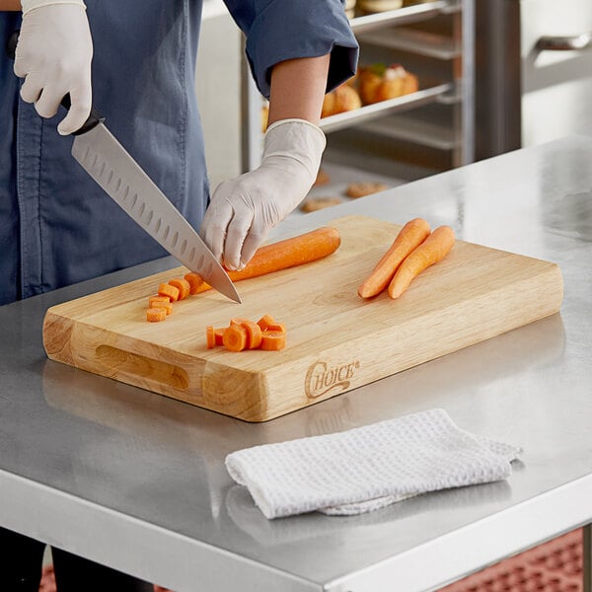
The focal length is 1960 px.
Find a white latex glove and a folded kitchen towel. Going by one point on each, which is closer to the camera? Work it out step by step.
White latex glove: at (262, 192), depth ≈ 194.8 cm
Folded kitchen towel: at (368, 465), depth ≈ 160.6 cm
Depths: 160.6 < 194.8
Answer: folded kitchen towel
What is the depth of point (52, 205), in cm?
211.9
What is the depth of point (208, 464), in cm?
166.1
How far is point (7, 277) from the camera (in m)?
2.131
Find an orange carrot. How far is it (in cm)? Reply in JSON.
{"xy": [287, 254], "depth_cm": 197.3}
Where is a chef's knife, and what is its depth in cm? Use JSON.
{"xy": [141, 196], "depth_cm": 187.7}
